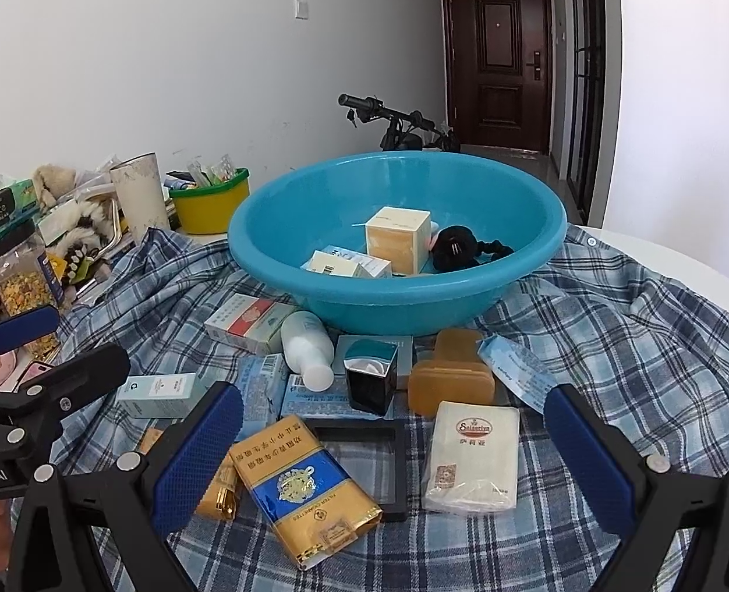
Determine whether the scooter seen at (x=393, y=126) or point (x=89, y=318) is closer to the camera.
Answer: point (x=89, y=318)
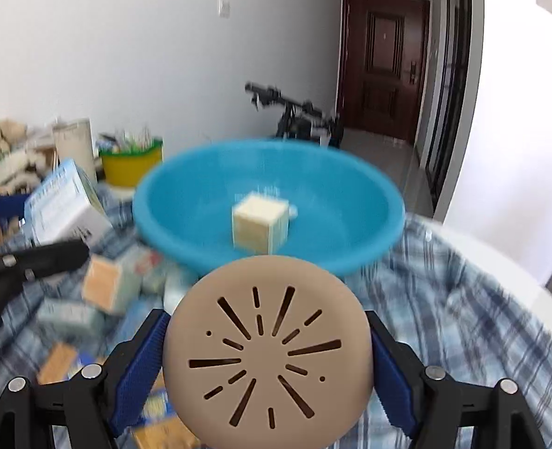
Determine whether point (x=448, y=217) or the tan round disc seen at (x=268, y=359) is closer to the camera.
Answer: the tan round disc seen at (x=268, y=359)
